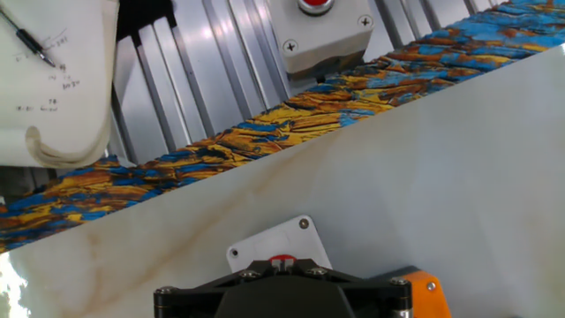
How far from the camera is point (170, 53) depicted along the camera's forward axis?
1.122 ft

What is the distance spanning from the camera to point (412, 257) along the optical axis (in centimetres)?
30.4

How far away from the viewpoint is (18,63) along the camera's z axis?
32.3cm
